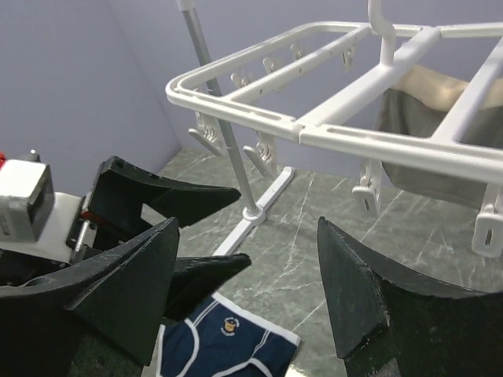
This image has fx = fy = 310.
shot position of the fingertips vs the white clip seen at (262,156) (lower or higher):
lower
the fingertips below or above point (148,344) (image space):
above
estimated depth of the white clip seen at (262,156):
0.264 m
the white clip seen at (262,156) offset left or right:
0.009 m right
